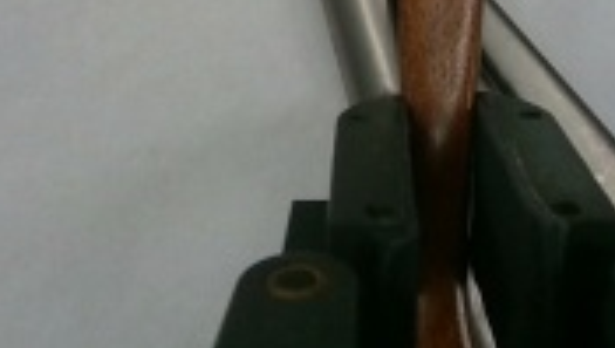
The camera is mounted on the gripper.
Q1. Tell me the distance between the camera and the point at <149, 19>. Roughly is fine.
A1. 117 mm.

Q2. Tell me the distance from the viewpoint to the point at <500, 226>. Roughly is fine.
A2. 83 mm.

Q3. How far off is the point at <240, 198> from whoever took this picture? Roughly is fine.
A3. 119 mm.

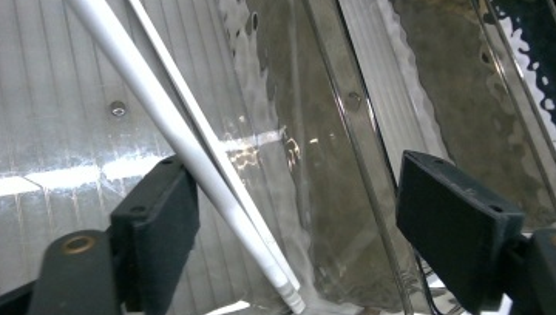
Q4. Tell me the distance between the camera and the point at <40, 19>. Roughly is fine.
A4. 159 mm.

Q5. Tell me the distance from the viewpoint to the point at <23, 159>. Roughly is fine.
A5. 141 mm.

Q6. How far off is the point at <535, 212> from whoever took this picture? Roughly is fine.
A6. 252 mm.

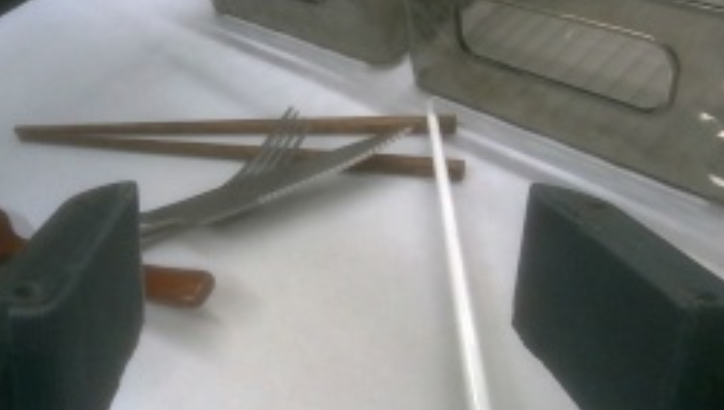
Q7. Tell me the distance between the camera and the point at <687, 187>. Roughly is fine.
A7. 242 mm.

Q8. Tell me the distance from the viewpoint to the point at <234, 193>. Roughly is fine.
A8. 267 mm.

Q9. How far off is the point at <655, 30> from whoever took this picture? Roughly is fine.
A9. 207 mm.

